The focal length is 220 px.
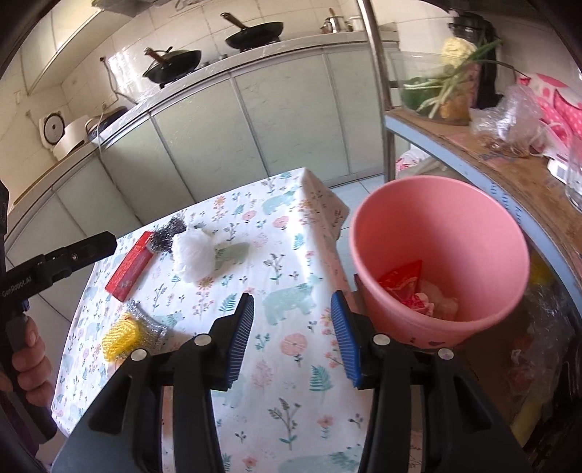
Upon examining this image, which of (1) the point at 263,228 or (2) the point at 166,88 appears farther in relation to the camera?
(2) the point at 166,88

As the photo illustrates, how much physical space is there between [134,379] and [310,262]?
0.20 metres

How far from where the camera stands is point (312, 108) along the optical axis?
856mm

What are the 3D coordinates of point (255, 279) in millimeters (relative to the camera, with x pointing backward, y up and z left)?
(-246, -44, 40)

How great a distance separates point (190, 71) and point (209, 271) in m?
1.17

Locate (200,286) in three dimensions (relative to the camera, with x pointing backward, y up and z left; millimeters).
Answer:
(-260, -58, 115)

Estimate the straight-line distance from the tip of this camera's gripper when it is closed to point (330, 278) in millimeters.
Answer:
88

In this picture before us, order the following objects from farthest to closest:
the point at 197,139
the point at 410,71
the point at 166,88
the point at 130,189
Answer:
1. the point at 130,189
2. the point at 197,139
3. the point at 166,88
4. the point at 410,71

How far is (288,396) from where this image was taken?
145 mm

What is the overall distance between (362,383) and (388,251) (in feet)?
1.00

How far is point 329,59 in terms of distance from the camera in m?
0.70

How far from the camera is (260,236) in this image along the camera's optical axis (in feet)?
0.97

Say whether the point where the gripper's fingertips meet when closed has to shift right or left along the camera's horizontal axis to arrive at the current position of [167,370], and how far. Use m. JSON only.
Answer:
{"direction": "left", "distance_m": 0.045}

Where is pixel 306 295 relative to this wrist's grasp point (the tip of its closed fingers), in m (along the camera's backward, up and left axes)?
(-0.082, -0.016, -0.013)

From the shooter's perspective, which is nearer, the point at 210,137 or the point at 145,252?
the point at 145,252

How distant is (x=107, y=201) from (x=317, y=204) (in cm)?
107.7

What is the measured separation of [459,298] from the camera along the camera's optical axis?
12.23 inches

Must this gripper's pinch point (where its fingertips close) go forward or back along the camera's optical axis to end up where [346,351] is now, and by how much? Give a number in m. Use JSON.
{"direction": "back", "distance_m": 0.048}

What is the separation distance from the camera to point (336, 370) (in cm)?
14.7

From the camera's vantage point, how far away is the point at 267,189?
14.23 inches

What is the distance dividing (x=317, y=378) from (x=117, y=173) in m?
1.24

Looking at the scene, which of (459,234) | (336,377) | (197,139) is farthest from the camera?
(197,139)

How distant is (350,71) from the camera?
746 mm

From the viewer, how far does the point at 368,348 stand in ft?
0.24

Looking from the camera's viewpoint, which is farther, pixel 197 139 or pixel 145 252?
pixel 197 139

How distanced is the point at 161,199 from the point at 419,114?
1.16 metres

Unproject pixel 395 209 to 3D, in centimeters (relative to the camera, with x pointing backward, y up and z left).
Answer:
(-29.6, 4.5, -15.0)
